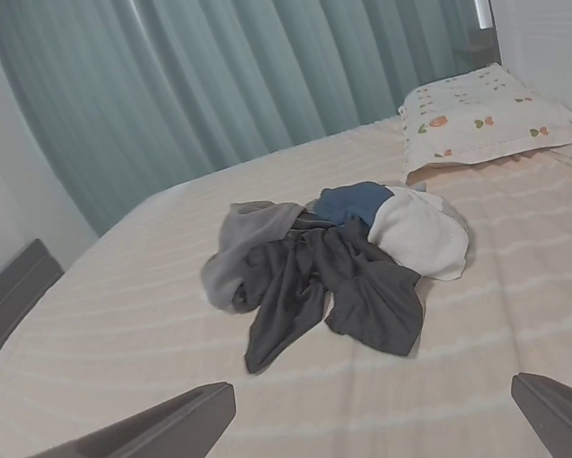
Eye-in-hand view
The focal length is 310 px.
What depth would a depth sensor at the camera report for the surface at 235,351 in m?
Maybe 0.483 m.
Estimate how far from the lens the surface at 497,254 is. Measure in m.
Maybe 0.382 m.
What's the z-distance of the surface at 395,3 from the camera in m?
1.186 m, roughly.
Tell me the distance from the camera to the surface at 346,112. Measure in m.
Approximately 1.548 m.
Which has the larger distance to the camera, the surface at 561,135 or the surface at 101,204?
The surface at 101,204 is farther.
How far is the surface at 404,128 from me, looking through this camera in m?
0.949 m or so.
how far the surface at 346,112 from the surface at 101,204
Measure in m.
Approximately 2.189 m.
